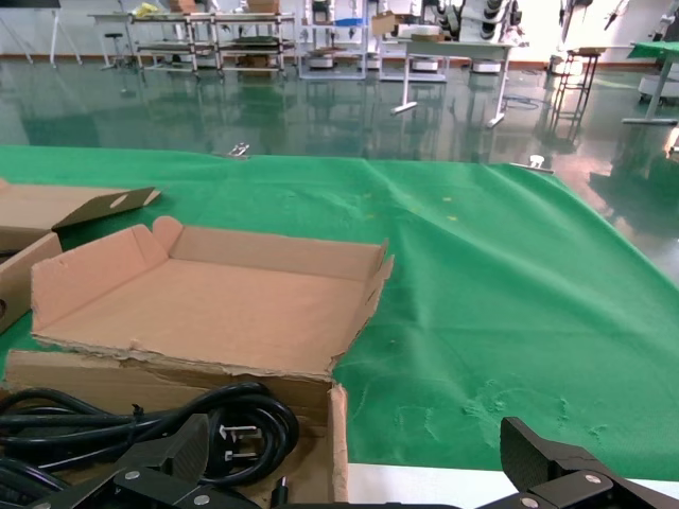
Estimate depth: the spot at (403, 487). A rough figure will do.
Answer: 24 centimetres.
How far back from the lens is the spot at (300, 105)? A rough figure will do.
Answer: 379 centimetres.
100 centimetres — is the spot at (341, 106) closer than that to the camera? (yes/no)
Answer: No.
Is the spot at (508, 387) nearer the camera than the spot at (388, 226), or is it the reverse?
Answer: The spot at (508, 387).
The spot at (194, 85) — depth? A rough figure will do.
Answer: 452 centimetres.
